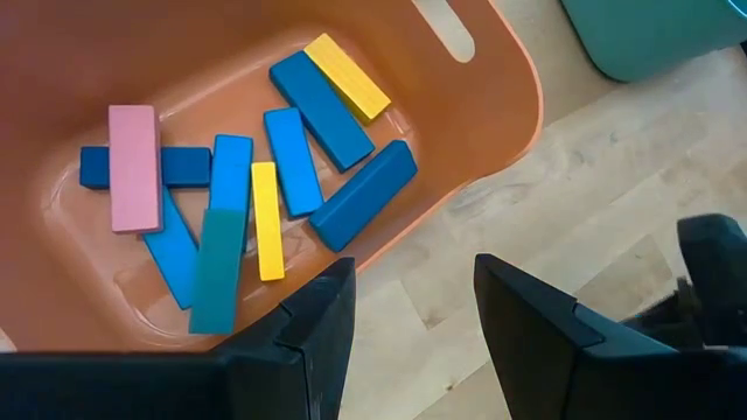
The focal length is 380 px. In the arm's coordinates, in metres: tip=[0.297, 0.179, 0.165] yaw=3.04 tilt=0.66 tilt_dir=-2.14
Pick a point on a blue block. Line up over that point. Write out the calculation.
Blue block: pixel (358, 200)
Going straight down, the gripper lands at: (314, 292)
Gap right in the image ≈ 0.024 m
Gap up in the image ≈ 0.061 m
Image right, in the arm's axes = (cos(yaw), sin(yaw)) = (cos(3.04), sin(3.04)) = (-0.995, 0.101)
Image up, in the arm's axes = (-sin(yaw), cos(yaw)) = (-0.101, -0.995)
Move = gap right · image right + gap up · image up = 0.024 · (-0.995, 0.101) + 0.061 · (-0.101, -0.995) = (-0.030, -0.058) m
Target = tip + move = (0.297, 0.179) + (-0.030, -0.058) = (0.267, 0.121) m
Distance to move = √((-0.030)² + (-0.058)²) = 0.065 m
Lined up to begin with (within 0.02 m)? 0.065 ≥ 0.02, so no
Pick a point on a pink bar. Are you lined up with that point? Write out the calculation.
Pink bar: pixel (133, 120)
Going straight down, the gripper lands at: (314, 292)
Gap right in the image ≈ -0.115 m
Gap up in the image ≈ 0.098 m
Image right, in the arm's axes = (cos(yaw), sin(yaw)) = (cos(3.04), sin(3.04)) = (-0.995, 0.101)
Image up, in the arm's axes = (-sin(yaw), cos(yaw)) = (-0.101, -0.995)
Move = gap right · image right + gap up · image up = -0.115 · (-0.995, 0.101) + 0.098 · (-0.101, -0.995) = (0.105, -0.109) m
Target = tip + move = (0.297, 0.179) + (0.105, -0.109) = (0.402, 0.070) m
Distance to move = √(0.105² + (-0.109)²) = 0.151 m
Lined up (within 0.02 m)? 0.151 ≥ 0.02, so no
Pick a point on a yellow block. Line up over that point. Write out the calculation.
Yellow block: pixel (367, 99)
Going straight down, the gripper lands at: (314, 292)
Gap right in the image ≈ 0.032 m
Gap up in the image ≈ 0.141 m
Image right, in the arm's axes = (cos(yaw), sin(yaw)) = (cos(3.04), sin(3.04)) = (-0.995, 0.101)
Image up, in the arm's axes = (-sin(yaw), cos(yaw)) = (-0.101, -0.995)
Move = gap right · image right + gap up · image up = 0.032 · (-0.995, 0.101) + 0.141 · (-0.101, -0.995) = (-0.046, -0.137) m
Target = tip + move = (0.297, 0.179) + (-0.046, -0.137) = (0.251, 0.042) m
Distance to move = √((-0.046)² + (-0.137)²) = 0.145 m
Lined up to begin with (within 0.02 m)? 0.145 ≥ 0.02, so no
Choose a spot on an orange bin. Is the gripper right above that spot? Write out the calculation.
Orange bin: pixel (175, 54)
Going straight down, the gripper lands at: (314, 292)
Gap right in the image ≈ -0.096 m
Gap up in the image ≈ 0.142 m
Image right, in the arm's axes = (cos(yaw), sin(yaw)) = (cos(3.04), sin(3.04)) = (-0.995, 0.101)
Image up, in the arm's axes = (-sin(yaw), cos(yaw)) = (-0.101, -0.995)
Move = gap right · image right + gap up · image up = -0.096 · (-0.995, 0.101) + 0.142 · (-0.101, -0.995) = (0.081, -0.151) m
Target = tip + move = (0.297, 0.179) + (0.081, -0.151) = (0.378, 0.028) m
Distance to move = √(0.081² + (-0.151)²) = 0.171 m
Lined up (within 0.02 m)? 0.171 ≥ 0.02, so no
